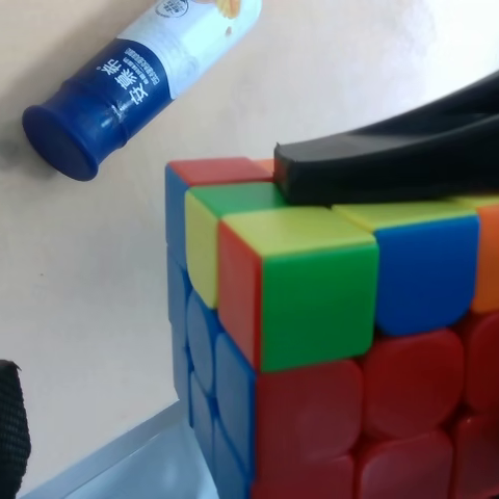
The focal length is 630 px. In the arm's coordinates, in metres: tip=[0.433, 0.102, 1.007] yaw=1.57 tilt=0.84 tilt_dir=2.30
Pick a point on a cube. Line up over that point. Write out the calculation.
Cube: at (367, 364)
Where the gripper would land: (285, 398)
Error right in the image ≈ 0.000 m
Error up in the image ≈ 0.008 m
Image right, in the arm's axes = (cos(yaw), sin(yaw)) = (cos(1.57), sin(1.57)) = (0.001, 1.000)
Image up, in the arm's axes = (-sin(yaw), cos(yaw)) = (-1.000, 0.001)
Move = error right * image right + error up * image up = 0.000 * (0.001, 1.000) + 0.008 * (-1.000, 0.001) = (-0.008, 0.000) m
Goal = tip + move = (0.433, 0.102) + (-0.008, 0.000) = (0.425, 0.102) m
Length of the move = sqrt((-0.008)^2 + 0.000^2) = 0.008 m
Lined up already (within 0.02 m)? 0.008 < 0.02, so yes
